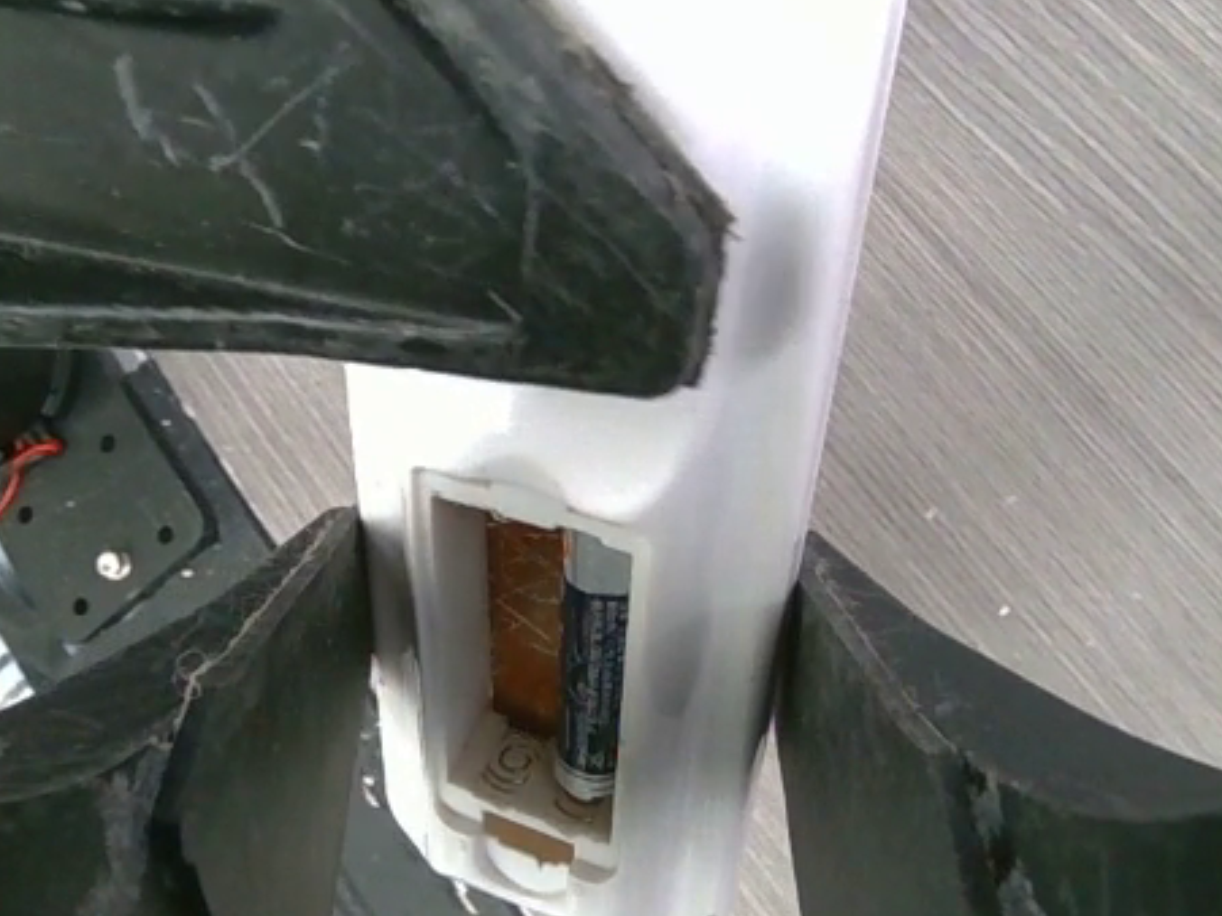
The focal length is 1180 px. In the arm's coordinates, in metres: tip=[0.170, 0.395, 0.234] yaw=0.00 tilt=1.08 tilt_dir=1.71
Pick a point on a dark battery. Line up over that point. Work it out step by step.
Dark battery: pixel (600, 573)
Where the gripper would land: (570, 548)
Gap right in the picture ≈ 0.011 m
Gap up in the picture ≈ -0.004 m
Picture right, in the arm's axes = (cos(yaw), sin(yaw)) = (cos(0.00), sin(0.00)) = (1.000, 0.000)
Picture up, in the arm's axes = (-sin(yaw), cos(yaw)) = (0.000, 1.000)
Move = gap right · picture right + gap up · picture up = 0.011 · (1.000, 0.000) + (-0.004) · (0.000, 1.000) = (0.011, -0.004) m
Goal = tip + move = (0.170, 0.395) + (0.011, -0.004) = (0.181, 0.391) m
Length of the move = √(0.011² + (-0.004)²) = 0.012 m
Lined up before moving (within 0.02 m)? 0.012 < 0.02, so yes
